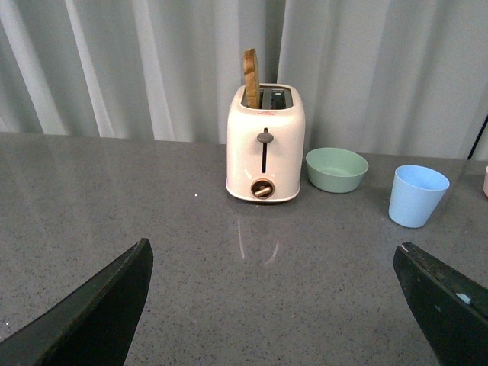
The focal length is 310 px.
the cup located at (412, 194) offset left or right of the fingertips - right 25.0 cm
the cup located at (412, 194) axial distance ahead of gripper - 31.7 cm
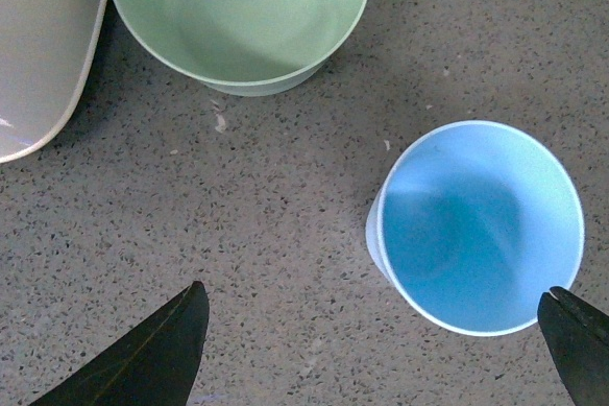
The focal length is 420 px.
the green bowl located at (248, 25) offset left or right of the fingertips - left 5.5 cm
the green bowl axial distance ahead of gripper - 17.0 cm
